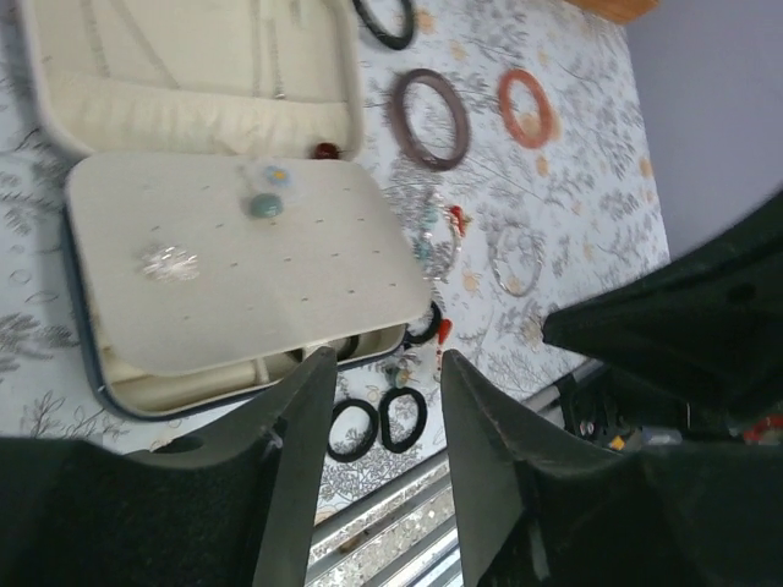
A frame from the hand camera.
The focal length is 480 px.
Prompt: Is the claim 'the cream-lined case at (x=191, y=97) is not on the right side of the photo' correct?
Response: Yes.

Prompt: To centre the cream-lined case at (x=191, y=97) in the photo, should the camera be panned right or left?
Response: Left.

